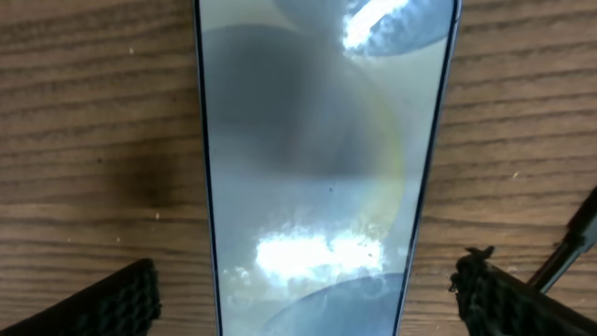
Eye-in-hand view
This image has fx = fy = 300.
<question>Distance from the jaw tips to the phone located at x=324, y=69 along the approach axis? Measure in centimeters. Return JSON.</question>
<answer>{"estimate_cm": 2.3}</answer>
<question>lateral offset of the phone from the end effector's fingertips. Measure in centimeters. Return JSON. Use signs: + is right.</question>
<answer>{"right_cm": 0.8}</answer>
